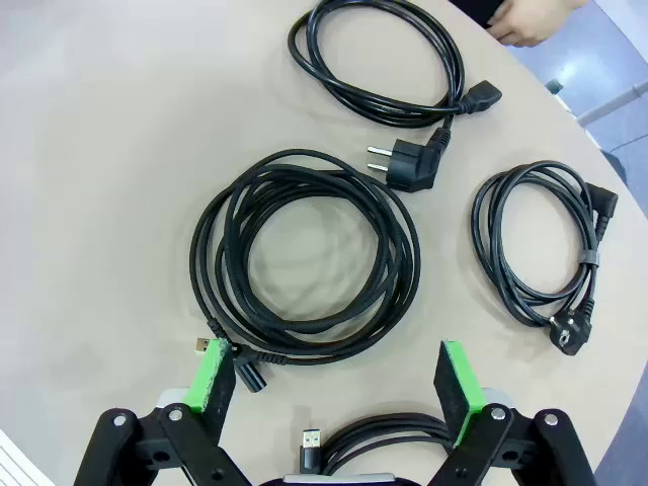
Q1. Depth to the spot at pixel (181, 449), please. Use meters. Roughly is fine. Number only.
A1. 0.08

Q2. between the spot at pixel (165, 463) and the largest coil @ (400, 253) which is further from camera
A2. largest coil @ (400, 253)

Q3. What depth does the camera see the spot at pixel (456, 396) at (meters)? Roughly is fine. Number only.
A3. 0.11

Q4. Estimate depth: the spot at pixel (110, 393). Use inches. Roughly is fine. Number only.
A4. 9

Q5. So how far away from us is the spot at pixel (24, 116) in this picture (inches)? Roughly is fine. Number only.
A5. 9

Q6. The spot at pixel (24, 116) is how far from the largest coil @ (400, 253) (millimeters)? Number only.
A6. 337

